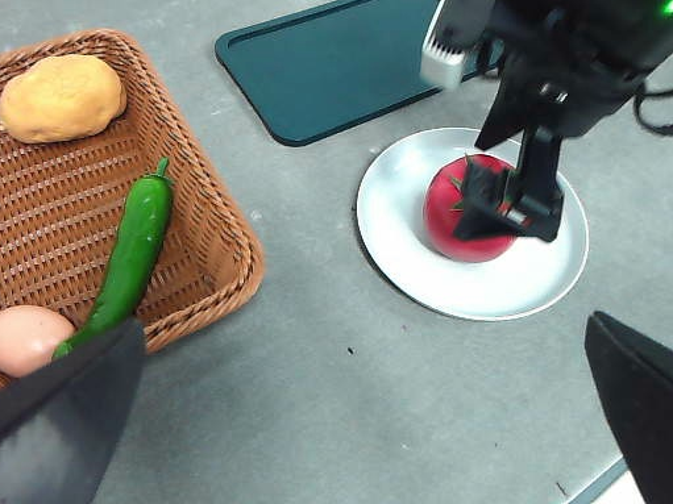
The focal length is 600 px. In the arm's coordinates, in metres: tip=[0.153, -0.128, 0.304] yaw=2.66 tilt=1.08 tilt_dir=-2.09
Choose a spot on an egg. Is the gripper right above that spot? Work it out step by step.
Egg: at (23, 336)
Where the gripper would land: below the picture
Offset right in the picture ≈ -0.195 m
Offset up in the picture ≈ 0.114 m
Picture right, in the arm's axes = (cos(yaw), sin(yaw)) = (cos(2.66), sin(2.66)) = (-0.886, 0.463)
Picture up, in the arm's axes = (-sin(yaw), cos(yaw)) = (-0.463, -0.886)
Move = offset right * picture right + offset up * picture up = -0.195 * (-0.886, 0.463) + 0.114 * (-0.463, -0.886) = (0.120, -0.191) m
Target = tip + move = (0.153, -0.128) + (0.120, -0.191) = (0.273, -0.319) m
Distance to move = sqrt(0.120^2 + (-0.191)^2) = 0.226 m
Lined up (within 0.02 m)? 0.226 >= 0.02, so no
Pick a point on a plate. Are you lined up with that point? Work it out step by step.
Plate: at (536, 282)
Where the gripper would land: below the picture
Offset right in the picture ≈ 0.146 m
Offset up in the picture ≈ 0.190 m
Picture right, in the arm's axes = (cos(yaw), sin(yaw)) = (cos(2.66), sin(2.66)) = (-0.886, 0.463)
Picture up, in the arm's axes = (-sin(yaw), cos(yaw)) = (-0.463, -0.886)
Move = offset right * picture right + offset up * picture up = 0.146 * (-0.886, 0.463) + 0.190 * (-0.463, -0.886) = (-0.217, -0.101) m
Target = tip + move = (0.153, -0.128) + (-0.217, -0.101) = (-0.064, -0.229) m
Distance to move = sqrt((-0.217)^2 + (-0.101)^2) = 0.239 m
Lined up (within 0.02 m)? 0.239 >= 0.02, so no
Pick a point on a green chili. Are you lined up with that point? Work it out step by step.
Green chili: at (132, 248)
Where the gripper would land: below the picture
Offset right in the picture ≈ -0.150 m
Offset up in the picture ≈ 0.182 m
Picture right, in the arm's axes = (cos(yaw), sin(yaw)) = (cos(2.66), sin(2.66)) = (-0.886, 0.463)
Picture up, in the arm's axes = (-sin(yaw), cos(yaw)) = (-0.463, -0.886)
Move = offset right * picture right + offset up * picture up = -0.150 * (-0.886, 0.463) + 0.182 * (-0.463, -0.886) = (0.049, -0.231) m
Target = tip + move = (0.153, -0.128) + (0.049, -0.231) = (0.202, -0.359) m
Distance to move = sqrt(0.049^2 + (-0.231)^2) = 0.236 m
Lined up (within 0.02 m)? 0.236 >= 0.02, so no
